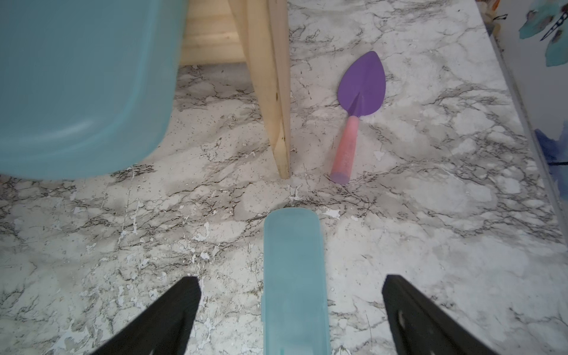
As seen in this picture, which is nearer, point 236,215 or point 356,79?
point 236,215

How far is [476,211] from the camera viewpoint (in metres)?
0.27

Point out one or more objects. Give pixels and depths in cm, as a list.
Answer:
- teal case (294,277): 24.3 cm
- purple trowel (363,85): 32.0 cm

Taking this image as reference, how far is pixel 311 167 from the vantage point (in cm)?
29.4

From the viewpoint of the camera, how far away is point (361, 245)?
0.860 ft

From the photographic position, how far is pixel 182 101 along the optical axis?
1.102 feet

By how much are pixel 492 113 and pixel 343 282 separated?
12.96 inches

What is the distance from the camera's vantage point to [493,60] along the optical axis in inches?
12.95

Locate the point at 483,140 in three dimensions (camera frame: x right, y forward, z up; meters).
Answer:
(0.293, 0.293, 0.050)

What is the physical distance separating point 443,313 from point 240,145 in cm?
28.5

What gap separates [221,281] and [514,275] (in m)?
0.37

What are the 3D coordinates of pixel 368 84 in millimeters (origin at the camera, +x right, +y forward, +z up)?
(134, 318, 138)

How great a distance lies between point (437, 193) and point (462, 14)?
326mm

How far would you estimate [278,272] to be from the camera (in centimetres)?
24.5

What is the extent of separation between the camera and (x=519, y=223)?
0.853ft

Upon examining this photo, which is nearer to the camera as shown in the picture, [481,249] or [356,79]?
[481,249]

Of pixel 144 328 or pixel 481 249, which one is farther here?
pixel 481 249

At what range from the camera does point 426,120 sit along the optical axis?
306mm
